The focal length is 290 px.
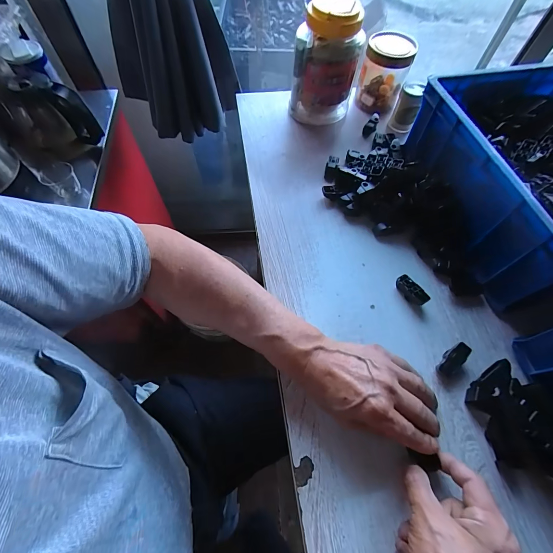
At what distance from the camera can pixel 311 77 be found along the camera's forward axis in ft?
1.59

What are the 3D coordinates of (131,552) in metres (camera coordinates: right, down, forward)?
(-0.128, 0.242, 0.255)

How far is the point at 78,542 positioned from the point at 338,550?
222 mm

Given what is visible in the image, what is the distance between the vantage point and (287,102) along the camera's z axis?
0.59 metres

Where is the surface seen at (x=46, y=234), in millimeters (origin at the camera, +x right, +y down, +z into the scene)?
(-182, -33, 230)

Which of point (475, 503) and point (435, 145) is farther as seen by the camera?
point (435, 145)

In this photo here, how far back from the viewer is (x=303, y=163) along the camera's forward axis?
0.52 meters

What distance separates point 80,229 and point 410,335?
38.5 centimetres

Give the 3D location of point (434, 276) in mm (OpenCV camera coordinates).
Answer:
(225, 0, 414)

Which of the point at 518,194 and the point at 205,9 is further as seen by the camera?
the point at 205,9

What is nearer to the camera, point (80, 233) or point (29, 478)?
point (29, 478)

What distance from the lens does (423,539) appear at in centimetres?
23.2

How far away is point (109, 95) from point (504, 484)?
96.5cm

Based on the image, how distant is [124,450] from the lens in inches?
11.42

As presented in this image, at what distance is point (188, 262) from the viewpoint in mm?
313

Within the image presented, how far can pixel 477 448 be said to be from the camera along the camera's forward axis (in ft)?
1.04

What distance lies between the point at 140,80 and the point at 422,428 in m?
0.80

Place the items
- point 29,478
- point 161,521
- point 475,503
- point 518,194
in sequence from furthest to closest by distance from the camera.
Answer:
point 518,194, point 161,521, point 475,503, point 29,478

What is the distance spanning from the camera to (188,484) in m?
0.37

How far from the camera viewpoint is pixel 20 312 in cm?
21.5

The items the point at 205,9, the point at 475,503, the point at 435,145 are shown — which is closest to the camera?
the point at 475,503

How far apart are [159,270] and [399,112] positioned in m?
0.52

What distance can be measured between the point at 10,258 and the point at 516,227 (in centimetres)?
49.0
